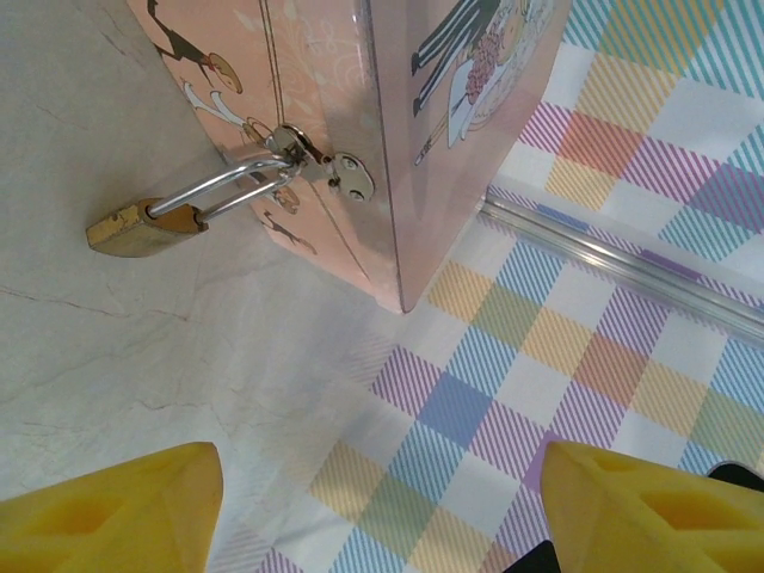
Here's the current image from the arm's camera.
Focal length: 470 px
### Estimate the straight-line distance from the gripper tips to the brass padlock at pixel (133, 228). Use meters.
It's 0.108 m.

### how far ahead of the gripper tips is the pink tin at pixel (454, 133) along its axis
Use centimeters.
The pink tin at pixel (454, 133) is 11.1 cm ahead.

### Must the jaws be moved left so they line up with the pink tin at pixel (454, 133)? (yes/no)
No

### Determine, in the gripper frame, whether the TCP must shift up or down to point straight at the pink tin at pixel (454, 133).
In the gripper frame, the vertical direction toward the pink tin at pixel (454, 133) is up.

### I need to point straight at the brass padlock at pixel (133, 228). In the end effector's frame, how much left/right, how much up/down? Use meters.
In gripper coordinates, pointing the fingers straight at the brass padlock at pixel (133, 228) calls for a shift of 0.077 m to the left and 0.025 m up.

